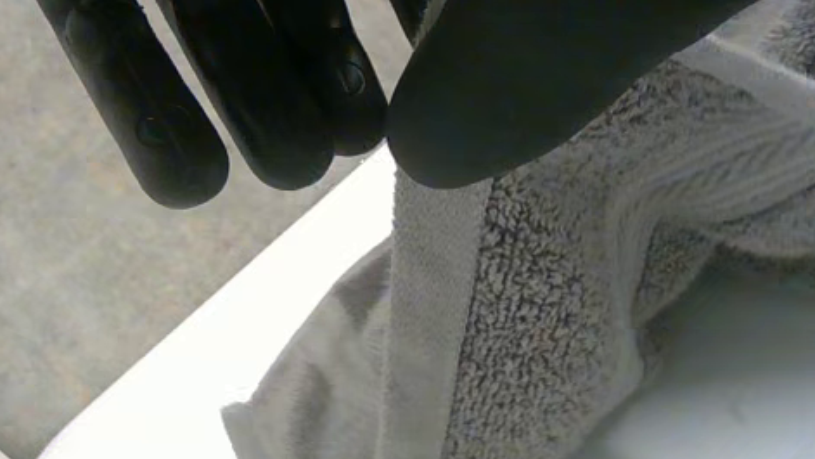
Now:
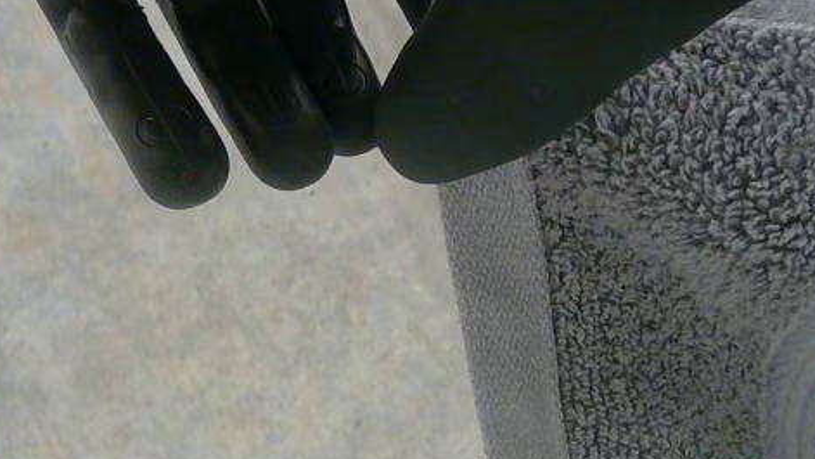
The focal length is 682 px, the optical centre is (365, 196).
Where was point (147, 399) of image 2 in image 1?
[9, 160]
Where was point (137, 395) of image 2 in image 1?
out of view
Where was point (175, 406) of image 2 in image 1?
[40, 162]
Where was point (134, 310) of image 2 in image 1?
out of view
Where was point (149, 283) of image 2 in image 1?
out of view
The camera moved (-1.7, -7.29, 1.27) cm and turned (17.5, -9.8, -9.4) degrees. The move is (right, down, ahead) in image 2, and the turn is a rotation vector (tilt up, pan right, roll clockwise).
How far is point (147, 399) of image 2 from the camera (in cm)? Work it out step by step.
Same point in image 1: (9, 160)
Lens distortion: small
Corrected for the turn = (9, 160) rotated by (-17.5, 9.8, 9.4) degrees = (135, 320)
Parallax in y = 320 - 399 = -79 px
Pixels from centre = 320 - 196 = 124 px
Depth = (focal length × move down - pixels from centre × move ahead) / parallax = (682 × (-7.29) - 124 × 1.27) / (-79) = (-4971.78 - 157.48) / (-79) = -5129.26 / (-79) = 64.9 cm
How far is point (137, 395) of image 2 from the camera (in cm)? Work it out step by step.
Same point in image 1: out of view, so can't triangulate
Estimated depth ≈ 63.6 cm
